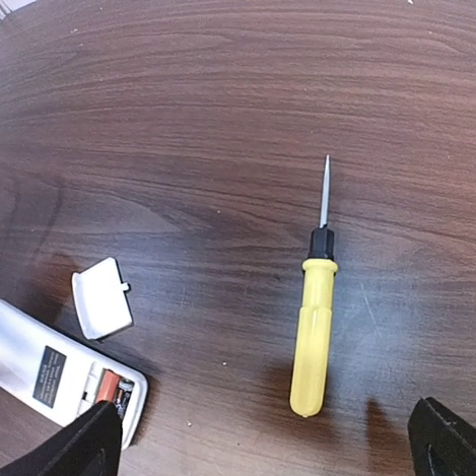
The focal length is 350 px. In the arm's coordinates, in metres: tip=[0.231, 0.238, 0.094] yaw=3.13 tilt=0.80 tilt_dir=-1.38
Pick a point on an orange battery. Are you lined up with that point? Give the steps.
Orange battery: pixel (108, 387)
Spot straight below the gripper: (296, 402)
Gap right in the picture ≈ -0.109 m
Gap up in the picture ≈ 0.003 m
Picture right, in the arm's axes = (cos(yaw), sin(yaw)) = (cos(3.13), sin(3.13)) = (-1.000, 0.012)
Picture up, in the arm's axes = (-sin(yaw), cos(yaw)) = (-0.012, -1.000)
Move = gap right × picture right + gap up × picture up = -0.109 × (-1.000, 0.012) + 0.003 × (-0.012, -1.000) = (0.109, -0.004) m
Target = tip + move = (0.231, 0.238) + (0.109, -0.004) = (0.340, 0.234) m
Length of the move = √(0.109² + (-0.004)²) = 0.109 m
Lined up (within 0.02 m)? 0.109 ≥ 0.02, so no
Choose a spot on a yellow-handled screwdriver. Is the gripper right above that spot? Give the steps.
Yellow-handled screwdriver: pixel (314, 330)
Spot straight below the gripper: (296, 402)
Gap right in the picture ≈ 0.010 m
Gap up in the picture ≈ 0.036 m
Picture right, in the arm's axes = (cos(yaw), sin(yaw)) = (cos(3.13), sin(3.13)) = (-1.000, 0.012)
Picture up, in the arm's axes = (-sin(yaw), cos(yaw)) = (-0.012, -1.000)
Move = gap right × picture right + gap up × picture up = 0.010 × (-1.000, 0.012) + 0.036 × (-0.012, -1.000) = (-0.010, -0.036) m
Target = tip + move = (0.231, 0.238) + (-0.010, -0.036) = (0.221, 0.202) m
Length of the move = √((-0.010)² + (-0.036)²) = 0.037 m
Lined up (within 0.02 m)? 0.037 ≥ 0.02, so no
